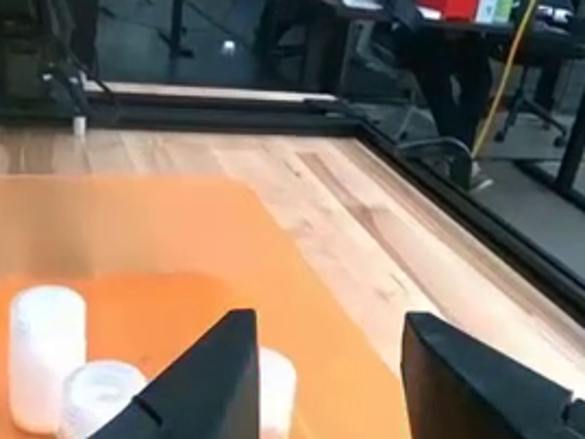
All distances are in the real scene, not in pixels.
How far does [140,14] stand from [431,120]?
1.520 m

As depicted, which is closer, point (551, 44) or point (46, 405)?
point (46, 405)

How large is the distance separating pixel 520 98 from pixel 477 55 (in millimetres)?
906

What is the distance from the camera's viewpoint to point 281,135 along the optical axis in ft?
2.592

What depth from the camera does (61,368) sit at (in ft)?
0.994

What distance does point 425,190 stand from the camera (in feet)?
2.280

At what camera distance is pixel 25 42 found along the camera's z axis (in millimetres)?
665

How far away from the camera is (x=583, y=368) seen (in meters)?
0.442

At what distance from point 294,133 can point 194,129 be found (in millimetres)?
116

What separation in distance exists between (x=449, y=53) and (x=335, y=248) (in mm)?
2506

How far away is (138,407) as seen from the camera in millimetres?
73

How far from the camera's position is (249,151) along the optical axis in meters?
0.726

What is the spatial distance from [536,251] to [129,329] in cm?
33.0

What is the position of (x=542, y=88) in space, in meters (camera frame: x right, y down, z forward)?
(1.268, -0.668, 3.604)

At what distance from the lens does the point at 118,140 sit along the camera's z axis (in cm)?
69.3

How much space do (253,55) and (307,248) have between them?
119.05 inches

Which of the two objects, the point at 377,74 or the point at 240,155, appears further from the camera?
the point at 377,74

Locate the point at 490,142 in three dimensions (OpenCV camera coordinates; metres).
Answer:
(1.009, -0.394, 3.625)

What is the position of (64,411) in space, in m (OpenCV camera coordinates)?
(-0.084, 0.071, 0.256)

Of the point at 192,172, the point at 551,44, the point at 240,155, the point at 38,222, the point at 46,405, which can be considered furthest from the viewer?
the point at 551,44

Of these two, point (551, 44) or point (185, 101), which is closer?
point (185, 101)

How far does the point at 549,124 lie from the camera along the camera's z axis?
3.721 m

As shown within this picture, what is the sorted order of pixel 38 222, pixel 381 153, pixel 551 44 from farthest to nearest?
pixel 551 44 > pixel 381 153 > pixel 38 222
